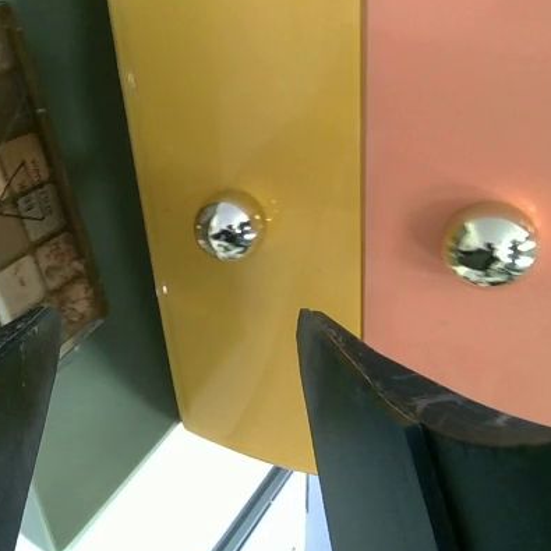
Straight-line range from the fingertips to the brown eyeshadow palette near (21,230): 8.6 cm.
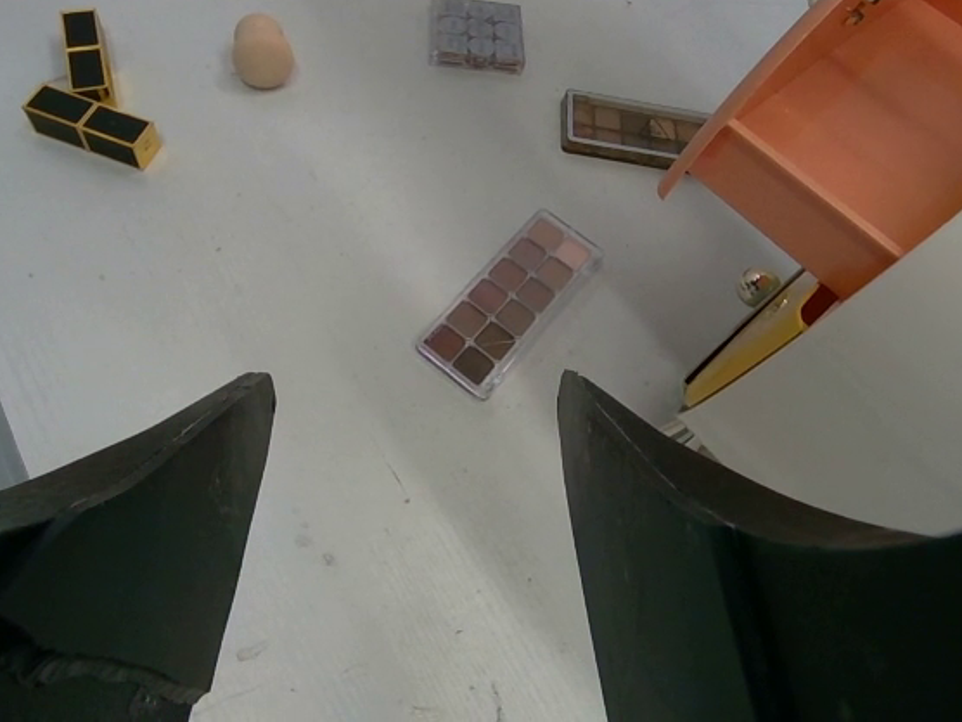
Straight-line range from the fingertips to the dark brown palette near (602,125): 38.8 cm.
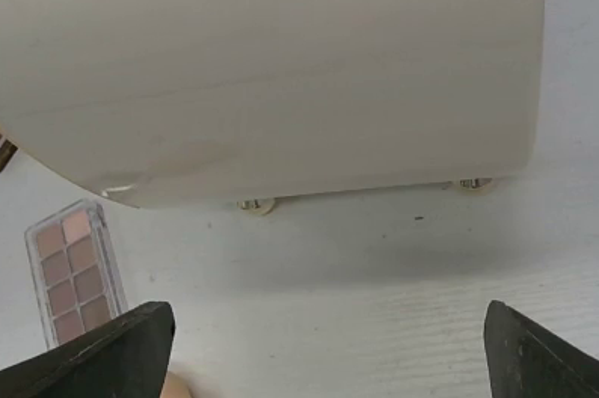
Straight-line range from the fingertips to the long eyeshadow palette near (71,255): 28.3 cm.
